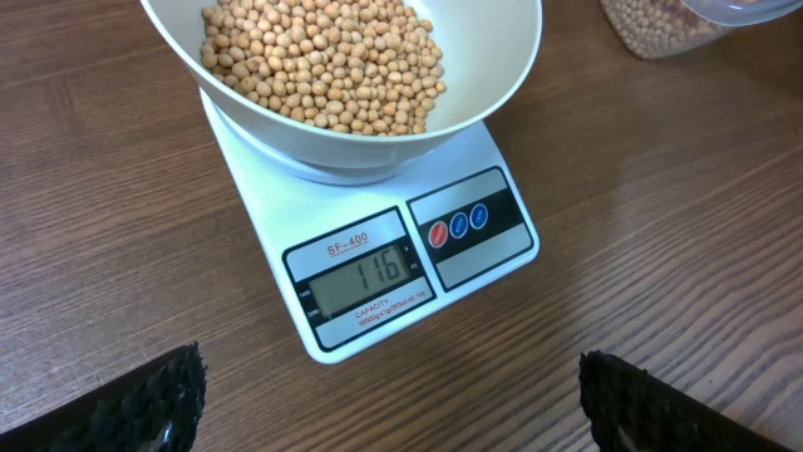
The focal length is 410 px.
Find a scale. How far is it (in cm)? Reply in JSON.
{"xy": [389, 239], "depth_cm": 22.3}
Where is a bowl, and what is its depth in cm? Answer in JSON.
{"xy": [486, 33], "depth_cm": 21.4}
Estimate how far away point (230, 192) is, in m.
0.227
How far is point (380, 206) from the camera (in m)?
0.224
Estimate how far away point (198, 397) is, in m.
0.094
